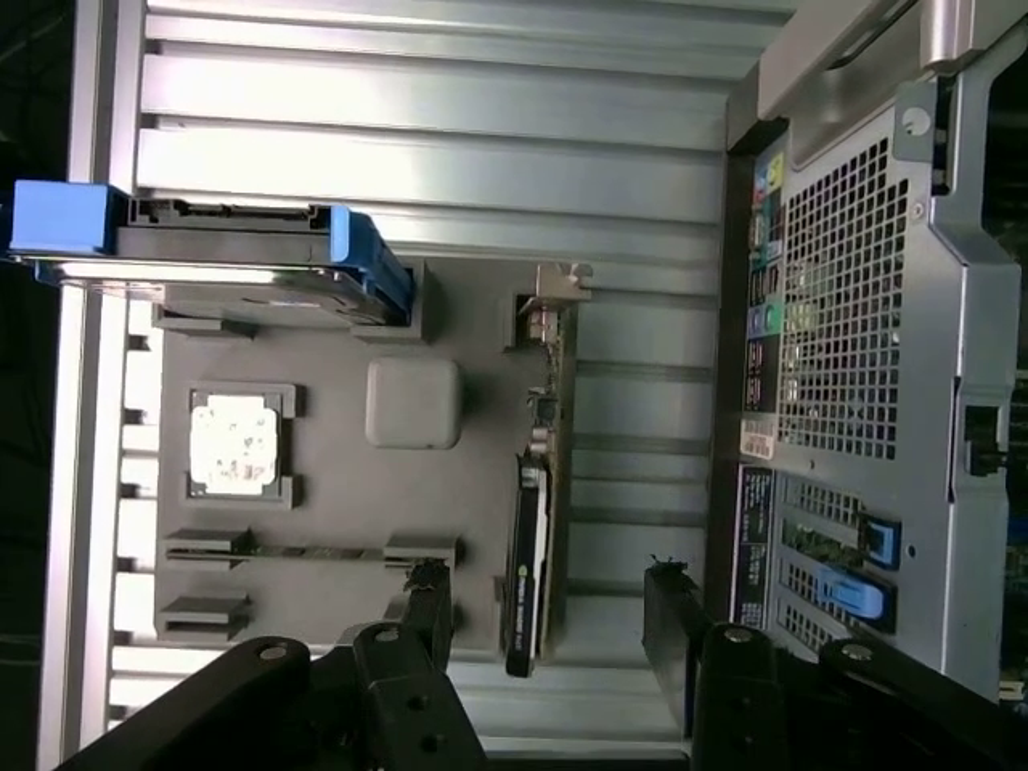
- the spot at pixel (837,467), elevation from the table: 4.2 inches
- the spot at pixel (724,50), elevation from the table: 0.0 inches
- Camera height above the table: 13.5 inches
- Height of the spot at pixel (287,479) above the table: 0.7 inches
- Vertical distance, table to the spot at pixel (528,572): 3.2 inches
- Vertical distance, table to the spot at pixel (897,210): 5.4 inches
